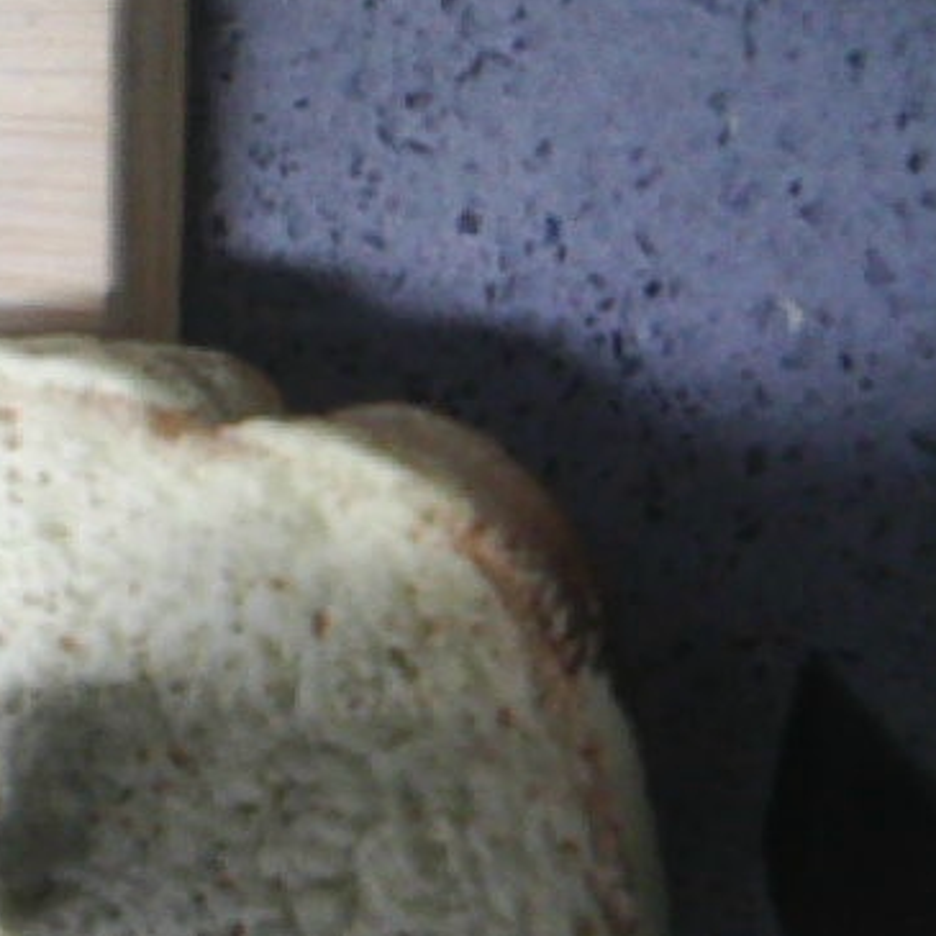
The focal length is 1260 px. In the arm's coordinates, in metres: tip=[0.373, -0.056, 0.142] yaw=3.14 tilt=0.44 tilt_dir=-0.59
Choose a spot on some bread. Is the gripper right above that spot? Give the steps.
Bread: at (262, 662)
Spot straight below the gripper: (378, 816)
Offset right in the picture ≈ -0.011 m
Offset up in the picture ≈ 0.014 m
Picture right, in the arm's axes = (cos(yaw), sin(yaw)) = (cos(3.14), sin(3.14)) = (-1.000, 0.002)
Picture up, in the arm's axes = (-sin(yaw), cos(yaw)) = (-0.002, -1.000)
Move = offset right × picture right + offset up × picture up = -0.011 × (-1.000, 0.002) + 0.014 × (-0.002, -1.000) = (0.011, -0.014) m
Target = tip + move = (0.373, -0.056) + (0.011, -0.014) = (0.384, -0.070) m
Length of the move = √(0.011² + (-0.014)²) = 0.018 m
Lined up (within 0.02 m)? 0.018 < 0.02, so yes
